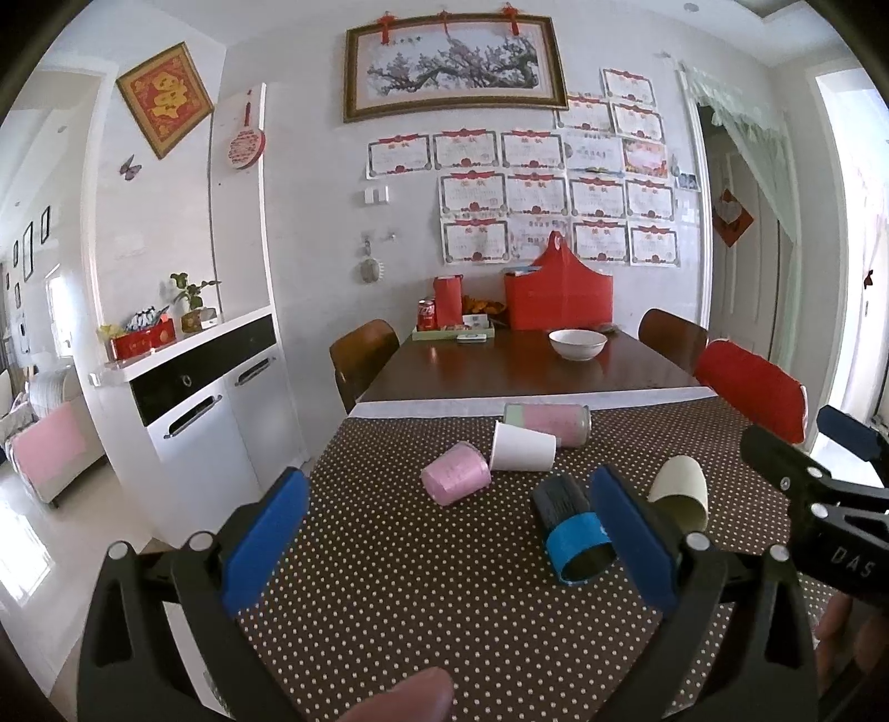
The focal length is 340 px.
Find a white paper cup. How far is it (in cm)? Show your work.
Position in the image: (520, 450)
Edge pixels: (520, 470), (526, 429)
Span in the image = √((526 − 520)² + (470 − 429)²) = 41 px
Real span ≈ 5.9 cm
Distance = focal length × real span / span in the image = 340 × 5.9 / 41 = 48.9 cm
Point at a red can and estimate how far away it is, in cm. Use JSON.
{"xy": [427, 304], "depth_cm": 129.5}
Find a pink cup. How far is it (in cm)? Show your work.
Position in the image: (458, 472)
Edge pixels: (430, 495), (482, 456)
Span in the image = √((482 − 430)² + (495 − 456)²) = 65 px
Real span ≈ 8.4 cm
Distance = focal length × real span / span in the image = 340 × 8.4 / 65 = 43.9 cm
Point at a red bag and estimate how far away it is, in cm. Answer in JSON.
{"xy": [563, 294], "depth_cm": 121.2}
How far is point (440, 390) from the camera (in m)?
0.787
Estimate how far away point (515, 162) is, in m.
1.229
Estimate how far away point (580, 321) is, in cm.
123.8
